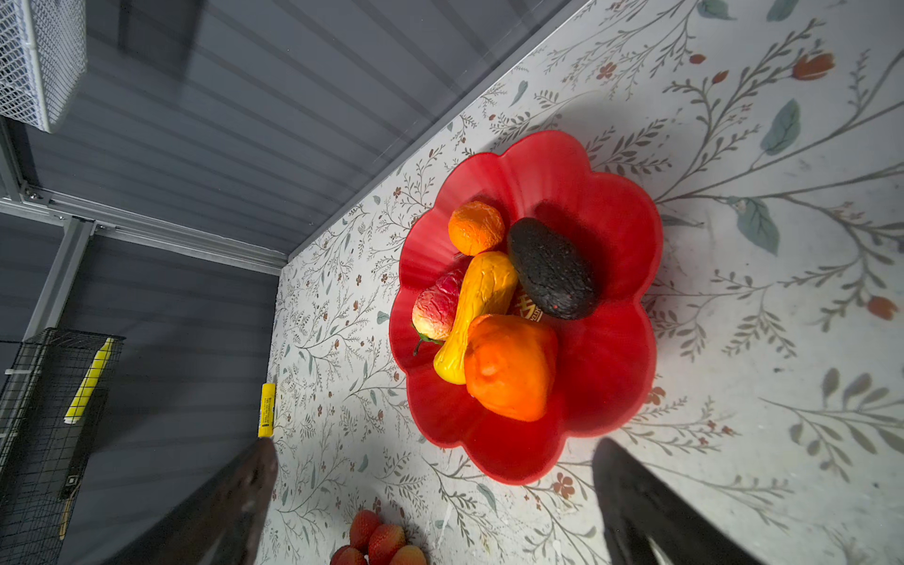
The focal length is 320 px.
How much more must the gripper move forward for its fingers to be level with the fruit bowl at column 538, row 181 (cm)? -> Roughly 21.4 cm.
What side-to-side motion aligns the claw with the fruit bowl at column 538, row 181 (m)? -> 0.091 m to the right.
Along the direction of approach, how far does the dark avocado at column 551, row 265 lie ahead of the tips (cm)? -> Roughly 14.0 cm.
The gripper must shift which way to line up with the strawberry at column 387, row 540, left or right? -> Left.
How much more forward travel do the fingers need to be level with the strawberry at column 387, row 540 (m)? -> Roughly 0.109 m.
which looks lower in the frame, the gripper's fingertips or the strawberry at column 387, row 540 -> The strawberry at column 387, row 540.
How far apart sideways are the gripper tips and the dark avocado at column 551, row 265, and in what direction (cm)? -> 8.4 cm to the right.
